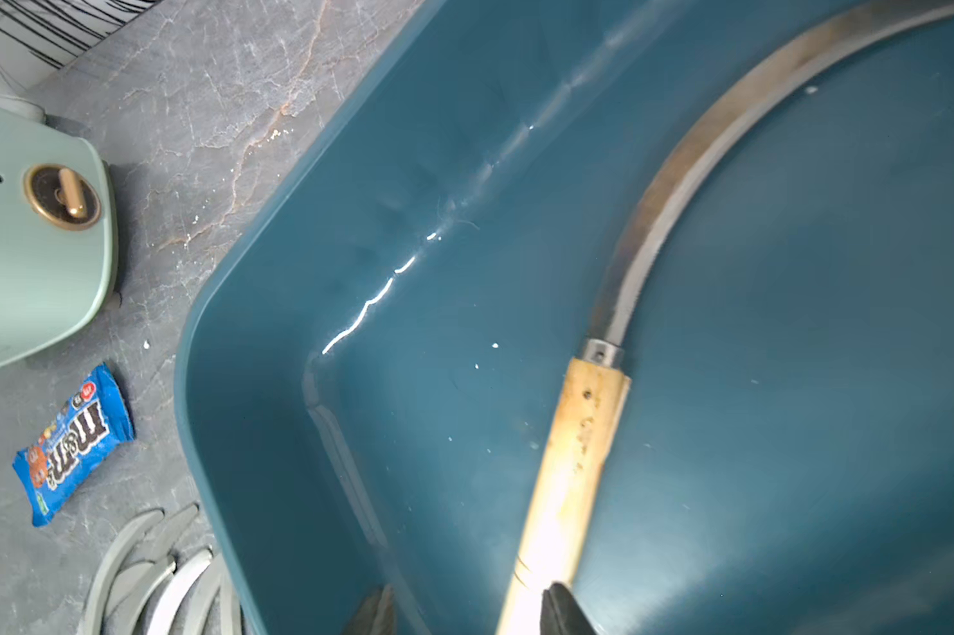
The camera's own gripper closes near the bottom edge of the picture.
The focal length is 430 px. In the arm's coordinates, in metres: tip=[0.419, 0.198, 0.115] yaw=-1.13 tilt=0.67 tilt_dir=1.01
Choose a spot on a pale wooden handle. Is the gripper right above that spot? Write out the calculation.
Pale wooden handle: at (569, 486)
Spot straight below the gripper: (547, 525)
Error right in the picture ≈ 0.009 m
Error up in the picture ≈ 0.015 m
Picture right, in the arm's axes = (cos(yaw), sin(yaw)) = (cos(-1.13), sin(-1.13)) = (0.427, -0.904)
Picture up, in the arm's axes = (-sin(yaw), cos(yaw)) = (0.904, 0.427)
Move = error right * picture right + error up * picture up = 0.009 * (0.427, -0.904) + 0.015 * (0.904, 0.427) = (0.017, -0.002) m
Goal = tip + move = (0.419, 0.198) + (0.017, -0.002) = (0.436, 0.196) m
Distance to move = sqrt(0.017^2 + (-0.002)^2) = 0.017 m
Lined up (within 0.02 m)? 0.017 < 0.02, so yes
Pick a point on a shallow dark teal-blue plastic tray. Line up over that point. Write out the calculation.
Shallow dark teal-blue plastic tray: at (863, 378)
Spot straight below the gripper: (547, 525)
Error right in the picture ≈ 0.103 m
Error up in the picture ≈ 0.051 m
Picture right, in the arm's axes = (cos(yaw), sin(yaw)) = (cos(-1.13), sin(-1.13)) = (0.427, -0.904)
Picture up, in the arm's axes = (-sin(yaw), cos(yaw)) = (0.904, 0.427)
Move = error right * picture right + error up * picture up = 0.103 * (0.427, -0.904) + 0.051 * (0.904, 0.427) = (0.090, -0.071) m
Goal = tip + move = (0.419, 0.198) + (0.090, -0.071) = (0.509, 0.127) m
Distance to move = sqrt(0.090^2 + (-0.071)^2) = 0.115 m
Already lined up (within 0.02 m)? 0.115 >= 0.02, so no
